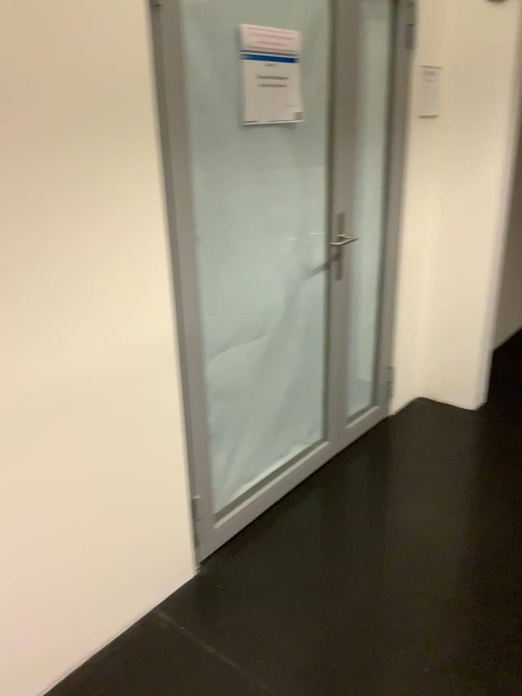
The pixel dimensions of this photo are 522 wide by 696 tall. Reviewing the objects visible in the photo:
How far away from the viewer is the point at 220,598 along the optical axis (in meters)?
1.93

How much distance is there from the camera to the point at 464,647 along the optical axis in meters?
1.73

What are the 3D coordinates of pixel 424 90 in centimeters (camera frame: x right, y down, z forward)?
(75, -114, 264)

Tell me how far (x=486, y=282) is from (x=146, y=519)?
6.95 feet

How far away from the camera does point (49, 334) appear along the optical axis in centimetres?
141

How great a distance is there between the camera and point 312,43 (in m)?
1.98

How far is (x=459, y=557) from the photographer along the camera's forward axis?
2100 millimetres

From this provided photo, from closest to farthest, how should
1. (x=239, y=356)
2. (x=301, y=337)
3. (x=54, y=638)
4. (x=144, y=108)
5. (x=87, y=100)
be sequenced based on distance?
1. (x=87, y=100)
2. (x=144, y=108)
3. (x=54, y=638)
4. (x=239, y=356)
5. (x=301, y=337)

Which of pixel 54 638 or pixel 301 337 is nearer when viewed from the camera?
pixel 54 638

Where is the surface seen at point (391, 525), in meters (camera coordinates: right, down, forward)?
(0.52, 0.72, 2.28)

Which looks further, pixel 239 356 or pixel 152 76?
pixel 239 356

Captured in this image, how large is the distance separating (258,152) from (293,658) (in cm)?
162

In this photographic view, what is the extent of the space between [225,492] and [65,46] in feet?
5.19

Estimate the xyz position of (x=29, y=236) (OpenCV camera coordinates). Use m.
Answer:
(-0.52, -0.24, 1.33)

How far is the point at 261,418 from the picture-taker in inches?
91.8

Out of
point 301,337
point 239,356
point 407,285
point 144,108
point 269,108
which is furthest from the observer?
point 407,285

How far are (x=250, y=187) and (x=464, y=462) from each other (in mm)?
1610

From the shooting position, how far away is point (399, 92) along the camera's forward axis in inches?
100.0

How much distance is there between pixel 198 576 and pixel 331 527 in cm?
56

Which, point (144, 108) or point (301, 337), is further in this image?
point (301, 337)

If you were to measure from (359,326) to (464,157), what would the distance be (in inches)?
37.7

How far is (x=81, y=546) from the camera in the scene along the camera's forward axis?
1.63 metres

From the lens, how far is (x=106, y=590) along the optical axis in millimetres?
1736
